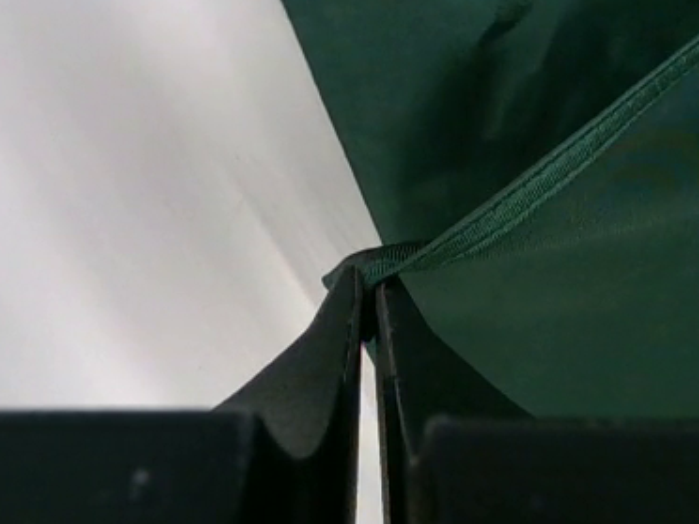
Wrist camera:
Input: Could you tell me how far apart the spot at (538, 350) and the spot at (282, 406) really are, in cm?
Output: 17.5 centimeters.
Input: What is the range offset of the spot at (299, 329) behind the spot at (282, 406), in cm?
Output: 17.9 centimeters.
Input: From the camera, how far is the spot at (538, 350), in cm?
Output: 24.3 centimeters.
